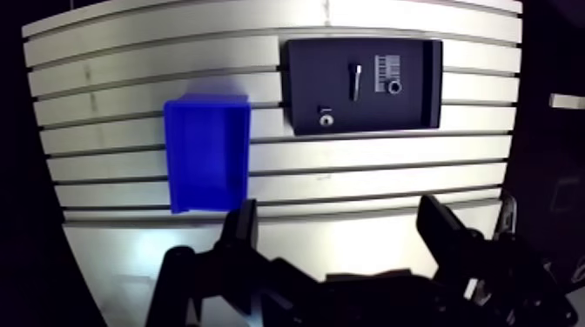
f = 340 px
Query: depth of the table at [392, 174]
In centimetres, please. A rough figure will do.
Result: 49 cm
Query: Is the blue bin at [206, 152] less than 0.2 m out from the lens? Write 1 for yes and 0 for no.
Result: 0
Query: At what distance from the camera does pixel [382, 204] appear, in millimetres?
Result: 514 mm
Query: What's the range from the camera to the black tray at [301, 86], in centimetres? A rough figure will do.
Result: 43 cm
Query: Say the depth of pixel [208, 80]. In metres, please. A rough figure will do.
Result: 0.43 m
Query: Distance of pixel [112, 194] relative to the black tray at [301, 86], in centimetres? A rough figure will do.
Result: 34 cm
